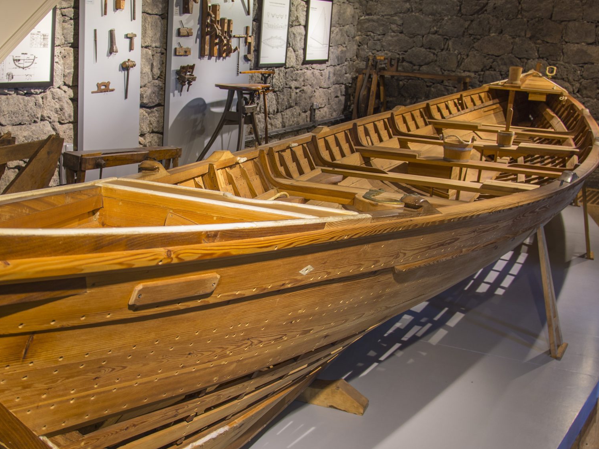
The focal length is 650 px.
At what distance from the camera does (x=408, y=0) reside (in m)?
12.8

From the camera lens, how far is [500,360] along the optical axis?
11.6 ft

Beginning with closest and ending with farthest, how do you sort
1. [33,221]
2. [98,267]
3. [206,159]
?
[98,267], [33,221], [206,159]

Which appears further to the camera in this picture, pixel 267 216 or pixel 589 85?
pixel 589 85

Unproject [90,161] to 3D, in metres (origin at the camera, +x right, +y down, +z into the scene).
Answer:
(-1.37, -0.41, 4.15)

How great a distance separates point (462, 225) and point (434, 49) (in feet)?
35.2

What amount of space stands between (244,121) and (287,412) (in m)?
5.75

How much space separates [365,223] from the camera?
208 centimetres

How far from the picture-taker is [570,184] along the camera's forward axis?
152 inches

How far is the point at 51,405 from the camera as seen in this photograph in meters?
1.54

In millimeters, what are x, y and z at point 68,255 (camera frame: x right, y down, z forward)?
(-508, 69, 1390)

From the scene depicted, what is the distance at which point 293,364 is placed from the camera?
2.31m

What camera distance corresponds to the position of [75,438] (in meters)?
1.65

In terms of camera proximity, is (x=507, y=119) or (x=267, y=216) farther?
(x=507, y=119)

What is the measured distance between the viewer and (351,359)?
11.1ft

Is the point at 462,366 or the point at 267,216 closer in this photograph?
the point at 267,216

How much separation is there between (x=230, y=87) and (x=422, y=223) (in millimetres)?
5655

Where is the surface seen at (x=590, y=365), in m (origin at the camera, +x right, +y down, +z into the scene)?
(1.51, 0.74, 3.56)

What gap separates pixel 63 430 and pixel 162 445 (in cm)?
37

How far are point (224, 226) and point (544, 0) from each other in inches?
459

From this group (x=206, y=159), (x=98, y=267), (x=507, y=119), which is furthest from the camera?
(x=507, y=119)

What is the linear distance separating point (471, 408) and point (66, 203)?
6.60 feet

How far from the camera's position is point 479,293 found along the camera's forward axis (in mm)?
4537
